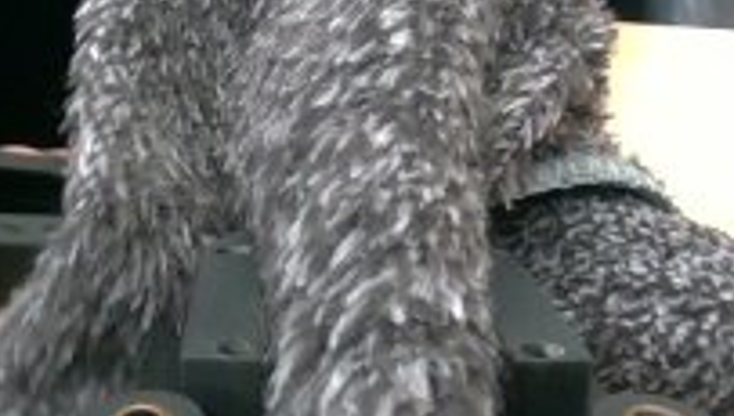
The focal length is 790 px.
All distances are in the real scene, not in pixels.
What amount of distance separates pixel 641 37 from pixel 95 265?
514 mm

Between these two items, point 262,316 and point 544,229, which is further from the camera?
point 544,229

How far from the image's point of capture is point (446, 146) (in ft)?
0.276

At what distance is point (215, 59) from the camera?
0.350 feet

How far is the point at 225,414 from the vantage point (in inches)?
2.90

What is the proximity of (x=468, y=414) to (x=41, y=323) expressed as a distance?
1.94 inches

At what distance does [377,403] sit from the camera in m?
0.065

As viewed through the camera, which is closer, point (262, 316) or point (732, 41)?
point (262, 316)

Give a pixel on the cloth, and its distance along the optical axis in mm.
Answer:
(374, 265), 73 mm

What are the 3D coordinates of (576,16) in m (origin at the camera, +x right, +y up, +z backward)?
(0.027, 0.025, -0.109)

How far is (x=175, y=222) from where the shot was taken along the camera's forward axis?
9.3cm

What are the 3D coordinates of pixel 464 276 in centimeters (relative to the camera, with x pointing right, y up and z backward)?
(0.9, -0.7, -7.5)

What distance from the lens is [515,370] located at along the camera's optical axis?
7.6 cm

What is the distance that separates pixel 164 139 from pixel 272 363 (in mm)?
37

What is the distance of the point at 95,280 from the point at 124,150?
0.055 ft

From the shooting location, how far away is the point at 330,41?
95 mm

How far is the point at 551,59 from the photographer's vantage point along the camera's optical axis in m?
0.103

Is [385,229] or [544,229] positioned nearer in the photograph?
[385,229]
